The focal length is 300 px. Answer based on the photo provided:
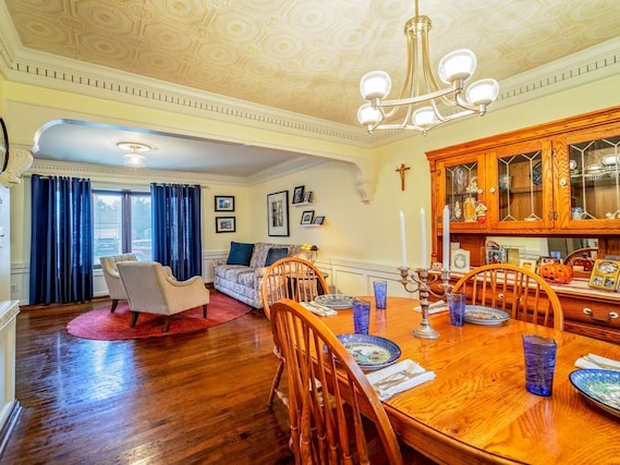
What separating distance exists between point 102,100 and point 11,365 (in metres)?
1.87

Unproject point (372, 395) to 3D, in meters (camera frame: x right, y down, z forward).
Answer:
(0.14, 0.37, 0.69)

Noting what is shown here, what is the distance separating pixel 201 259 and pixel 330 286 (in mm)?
3022

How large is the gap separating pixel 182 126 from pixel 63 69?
789 mm

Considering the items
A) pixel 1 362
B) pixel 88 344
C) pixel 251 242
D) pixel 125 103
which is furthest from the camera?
pixel 251 242

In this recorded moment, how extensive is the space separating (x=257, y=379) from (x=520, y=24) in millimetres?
2914

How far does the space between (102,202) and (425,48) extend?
5.89 meters

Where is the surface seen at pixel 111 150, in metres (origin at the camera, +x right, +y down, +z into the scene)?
(-2.83, -1.16, 4.24)

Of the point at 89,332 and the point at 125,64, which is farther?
the point at 89,332

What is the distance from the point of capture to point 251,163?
5.25 meters

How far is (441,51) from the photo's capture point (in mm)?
1969

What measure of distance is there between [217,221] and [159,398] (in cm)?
466

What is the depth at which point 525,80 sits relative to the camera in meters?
2.29

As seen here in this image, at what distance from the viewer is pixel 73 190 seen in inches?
192

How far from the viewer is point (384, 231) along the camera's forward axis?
3567 mm

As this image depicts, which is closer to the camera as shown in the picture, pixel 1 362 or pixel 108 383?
pixel 1 362

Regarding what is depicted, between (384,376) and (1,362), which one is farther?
(1,362)

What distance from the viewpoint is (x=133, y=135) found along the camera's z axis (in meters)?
3.58

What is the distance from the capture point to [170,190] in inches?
226

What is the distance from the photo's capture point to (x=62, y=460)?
61.6 inches

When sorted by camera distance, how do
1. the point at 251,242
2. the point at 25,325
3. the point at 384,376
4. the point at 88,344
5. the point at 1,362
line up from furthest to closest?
the point at 251,242
the point at 25,325
the point at 88,344
the point at 1,362
the point at 384,376

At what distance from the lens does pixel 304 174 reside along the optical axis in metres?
4.94

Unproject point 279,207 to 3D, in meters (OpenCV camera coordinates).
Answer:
(-0.58, -0.47, 5.63)
